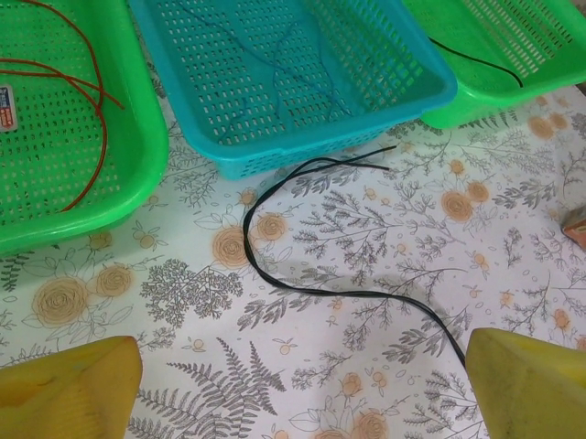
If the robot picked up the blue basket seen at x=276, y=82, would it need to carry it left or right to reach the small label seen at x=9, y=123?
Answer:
Left.
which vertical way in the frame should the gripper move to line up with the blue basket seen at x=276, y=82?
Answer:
Up.
